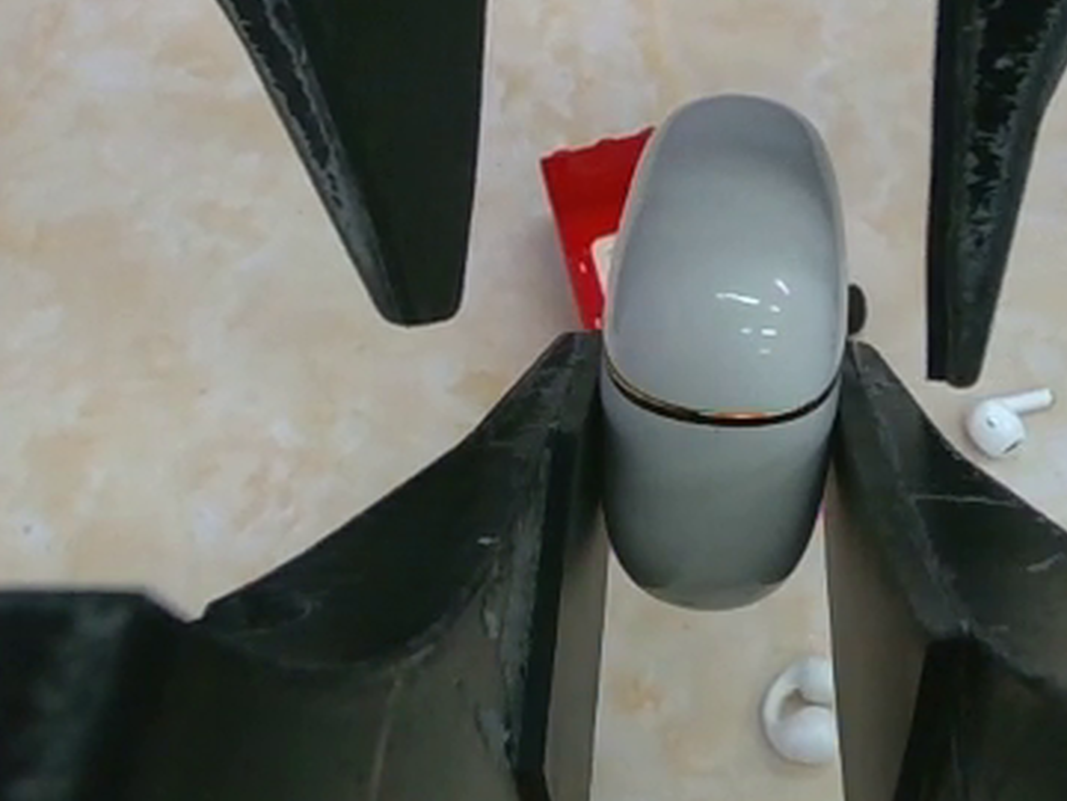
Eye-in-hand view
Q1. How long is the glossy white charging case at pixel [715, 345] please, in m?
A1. about 0.053 meters

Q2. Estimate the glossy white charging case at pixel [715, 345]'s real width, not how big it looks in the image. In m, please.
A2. about 0.022 meters

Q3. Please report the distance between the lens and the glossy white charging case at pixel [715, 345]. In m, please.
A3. about 0.110 meters

